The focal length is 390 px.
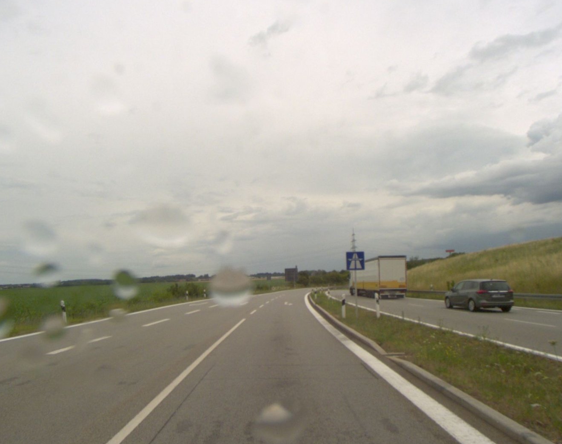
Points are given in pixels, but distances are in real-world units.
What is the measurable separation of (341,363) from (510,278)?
3273cm

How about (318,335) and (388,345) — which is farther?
(318,335)

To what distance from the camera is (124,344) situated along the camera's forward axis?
1034cm

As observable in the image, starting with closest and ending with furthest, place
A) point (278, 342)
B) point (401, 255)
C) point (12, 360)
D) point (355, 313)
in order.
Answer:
point (12, 360) < point (278, 342) < point (355, 313) < point (401, 255)

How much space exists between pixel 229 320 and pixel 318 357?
894 centimetres

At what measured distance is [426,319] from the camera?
52.6 ft

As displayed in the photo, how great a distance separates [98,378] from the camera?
6476 mm

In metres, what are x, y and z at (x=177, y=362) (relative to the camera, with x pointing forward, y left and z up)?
(7.76, 2.21, -2.97)

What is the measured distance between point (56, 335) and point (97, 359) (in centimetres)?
608

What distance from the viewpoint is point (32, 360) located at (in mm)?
8117

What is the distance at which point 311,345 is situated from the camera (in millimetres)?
9913

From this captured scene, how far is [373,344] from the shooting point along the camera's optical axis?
9.44 metres

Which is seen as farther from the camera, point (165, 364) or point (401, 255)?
point (401, 255)

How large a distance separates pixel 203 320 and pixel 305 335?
6148mm

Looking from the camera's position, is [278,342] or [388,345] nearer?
[388,345]

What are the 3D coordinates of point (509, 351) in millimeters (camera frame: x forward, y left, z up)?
(8464, -5091, -2888)

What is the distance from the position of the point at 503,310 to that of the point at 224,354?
14.9 meters

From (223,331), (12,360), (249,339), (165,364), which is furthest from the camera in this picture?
(223,331)

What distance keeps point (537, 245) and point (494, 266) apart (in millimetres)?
8900

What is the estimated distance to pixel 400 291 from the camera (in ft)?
115

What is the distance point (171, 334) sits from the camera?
12027 mm

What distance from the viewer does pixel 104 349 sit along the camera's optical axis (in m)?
9.39

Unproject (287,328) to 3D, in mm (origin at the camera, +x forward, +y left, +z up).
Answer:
(13895, -202, -3923)
